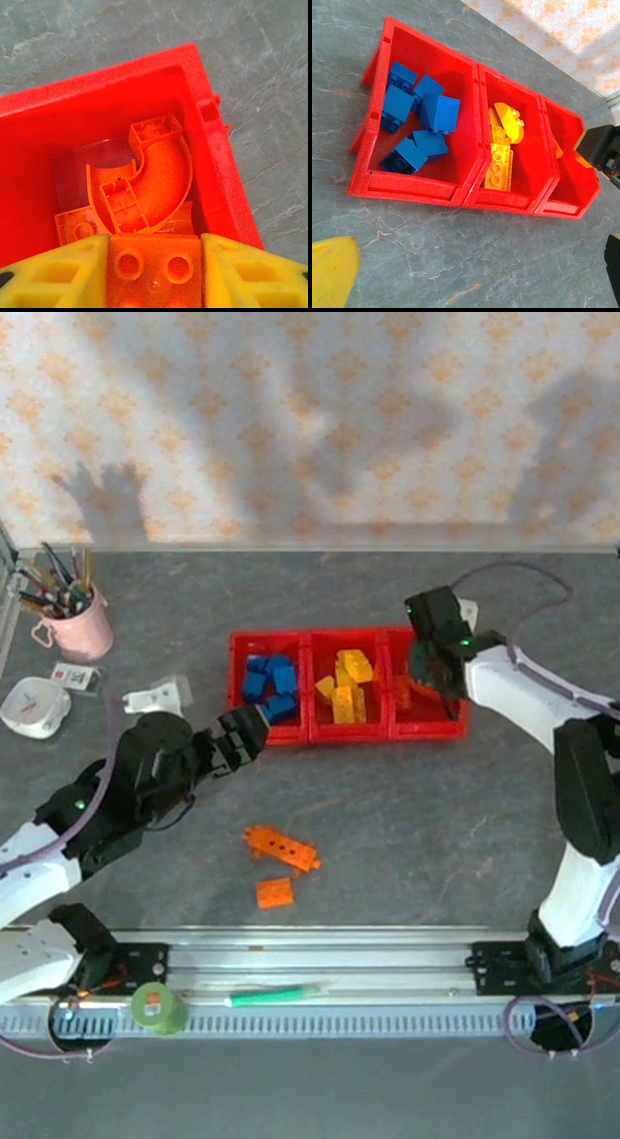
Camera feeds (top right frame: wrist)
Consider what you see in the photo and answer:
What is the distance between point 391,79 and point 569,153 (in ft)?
1.059

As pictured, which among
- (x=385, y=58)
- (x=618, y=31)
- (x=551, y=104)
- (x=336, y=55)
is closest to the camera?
(x=385, y=58)

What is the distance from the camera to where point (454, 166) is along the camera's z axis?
29.8 centimetres

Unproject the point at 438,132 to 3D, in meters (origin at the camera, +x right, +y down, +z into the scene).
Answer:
(-0.033, -0.026, 0.302)

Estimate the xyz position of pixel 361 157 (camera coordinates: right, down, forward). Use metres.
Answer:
(-0.088, 0.003, 0.216)

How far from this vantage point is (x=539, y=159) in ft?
1.145

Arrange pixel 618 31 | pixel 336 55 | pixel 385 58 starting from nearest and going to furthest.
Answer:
pixel 385 58
pixel 336 55
pixel 618 31

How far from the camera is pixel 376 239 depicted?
0.836 ft

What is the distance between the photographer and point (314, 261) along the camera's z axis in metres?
0.076

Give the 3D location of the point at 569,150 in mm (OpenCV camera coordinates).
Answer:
(188, -6, 449)

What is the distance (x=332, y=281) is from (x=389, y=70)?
269 millimetres

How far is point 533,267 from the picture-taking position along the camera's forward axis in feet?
1.178

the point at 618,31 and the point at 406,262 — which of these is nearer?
the point at 406,262

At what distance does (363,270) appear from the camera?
0.781 ft

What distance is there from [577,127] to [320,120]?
0.395 m

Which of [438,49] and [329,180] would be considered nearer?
[329,180]

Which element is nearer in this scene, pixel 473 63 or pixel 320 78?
pixel 320 78

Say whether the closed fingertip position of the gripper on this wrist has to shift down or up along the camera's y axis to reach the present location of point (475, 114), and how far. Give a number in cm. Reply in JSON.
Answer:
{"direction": "up", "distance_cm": 8.0}

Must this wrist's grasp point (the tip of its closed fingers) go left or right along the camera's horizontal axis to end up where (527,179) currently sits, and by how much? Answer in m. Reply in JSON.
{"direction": "right", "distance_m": 0.083}

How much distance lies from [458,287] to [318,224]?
16.0 cm

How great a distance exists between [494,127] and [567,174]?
0.592ft

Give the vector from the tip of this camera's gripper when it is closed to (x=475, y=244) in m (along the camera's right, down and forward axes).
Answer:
(0.007, 0.080, 0.224)

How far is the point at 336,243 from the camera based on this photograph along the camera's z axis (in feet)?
0.286

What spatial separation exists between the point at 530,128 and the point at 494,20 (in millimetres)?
315

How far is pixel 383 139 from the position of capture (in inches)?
11.65

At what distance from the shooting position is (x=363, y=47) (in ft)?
1.079

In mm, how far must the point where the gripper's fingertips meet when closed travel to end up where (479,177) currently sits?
185
